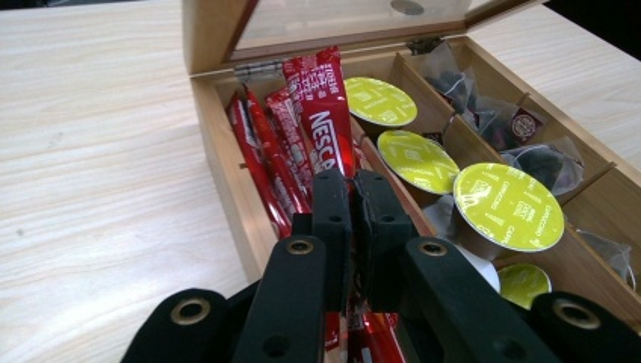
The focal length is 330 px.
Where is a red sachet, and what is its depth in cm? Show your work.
Position in the image: (312, 71)
Edge pixels: (300, 124), (347, 110)
Size in pixels = sqrt((347 - 300)^2 + (124 - 110)^2) = 49 px
Actual size ≈ 1.9 cm
Depth = focal length * actual size / size in pixels = 330 * 1.9 / 49 = 12.8 cm
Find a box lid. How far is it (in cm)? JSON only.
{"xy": [236, 31], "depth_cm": 14.6}
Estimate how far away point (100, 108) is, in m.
0.28
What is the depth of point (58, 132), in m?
0.26
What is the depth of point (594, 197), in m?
0.21
